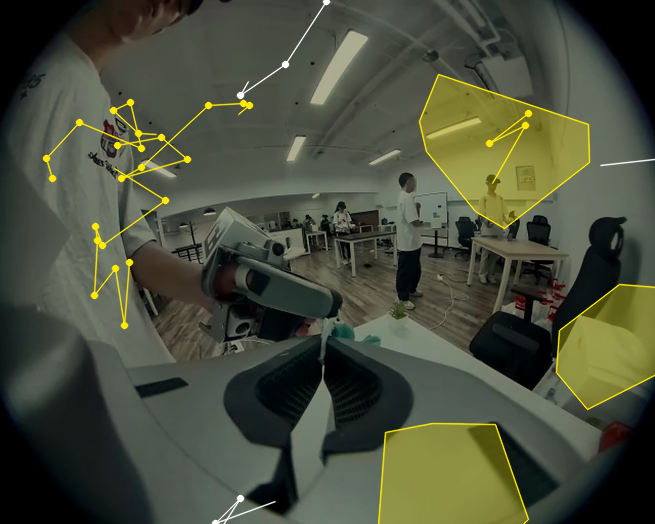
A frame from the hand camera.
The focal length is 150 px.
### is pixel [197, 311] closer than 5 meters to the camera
Yes

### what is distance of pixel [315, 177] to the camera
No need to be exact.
The z-distance from the camera to pixel [315, 177] is 5.1 meters.

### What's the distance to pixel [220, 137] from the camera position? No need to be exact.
Along the camera's viewing axis, pixel [220, 137] is 2.9 meters out.

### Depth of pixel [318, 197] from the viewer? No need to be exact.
The camera sees pixel [318, 197] at a depth of 6.5 meters.

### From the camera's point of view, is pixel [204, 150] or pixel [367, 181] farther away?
Of pixel [367, 181] and pixel [204, 150], the more distant from the viewpoint is pixel [367, 181].

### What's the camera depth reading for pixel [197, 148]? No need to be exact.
From where the picture was taken, pixel [197, 148] is about 3.1 meters away.

